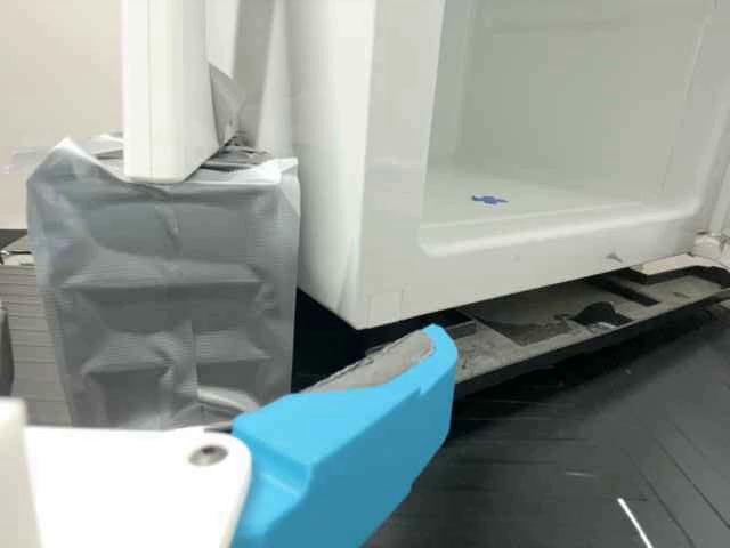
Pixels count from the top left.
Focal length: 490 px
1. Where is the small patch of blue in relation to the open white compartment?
It is inside the compartment, on its floor.
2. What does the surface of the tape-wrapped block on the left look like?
It is shiny and wrinkled, with creases and dents across it.
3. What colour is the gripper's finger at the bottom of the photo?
bright blue
4. How far is the taped block at column 172, row 309 from where the picture was taken?
19.7 cm
5. Estimate how far the spot at column 534, row 345 lies from the taped block at column 172, row 309 in the physical scene.
17.5 cm
